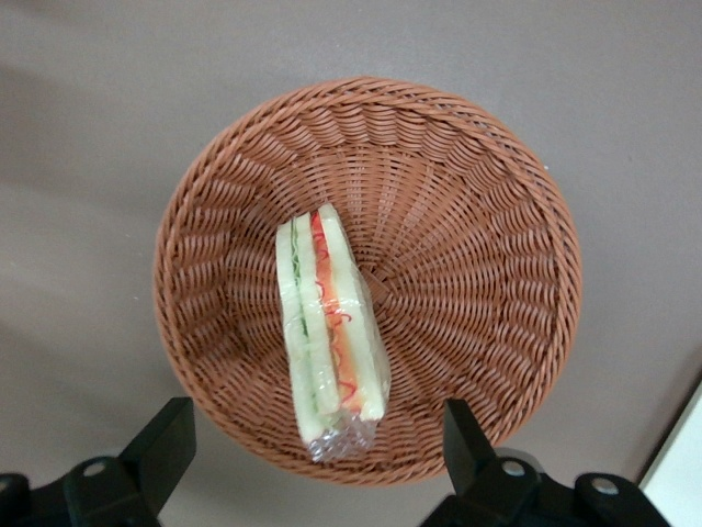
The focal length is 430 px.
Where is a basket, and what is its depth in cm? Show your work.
Pixel: (472, 273)
Endpoints: (220, 134), (514, 429)
Apparent size = √((514 − 220)² + (429 − 134)²) = 416 px
Physical size ≈ 28.6 cm
Distance from the camera = focal length × physical size ÷ apparent size = 430 × 28.6 ÷ 416 = 29.6 cm
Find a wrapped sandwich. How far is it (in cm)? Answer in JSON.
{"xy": [329, 339], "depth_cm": 25.0}
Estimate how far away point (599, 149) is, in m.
0.314
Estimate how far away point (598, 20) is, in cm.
29.3
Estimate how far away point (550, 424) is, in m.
0.370
